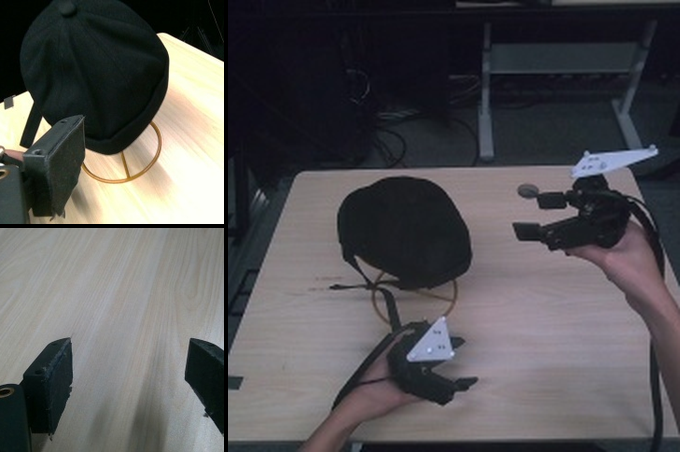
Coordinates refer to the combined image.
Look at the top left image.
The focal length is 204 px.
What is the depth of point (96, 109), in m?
0.19
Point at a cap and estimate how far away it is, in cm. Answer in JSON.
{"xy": [98, 65], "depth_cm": 18.8}
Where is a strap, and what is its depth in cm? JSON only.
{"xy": [33, 126], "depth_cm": 27.8}
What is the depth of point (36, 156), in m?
0.06
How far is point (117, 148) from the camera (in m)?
0.22
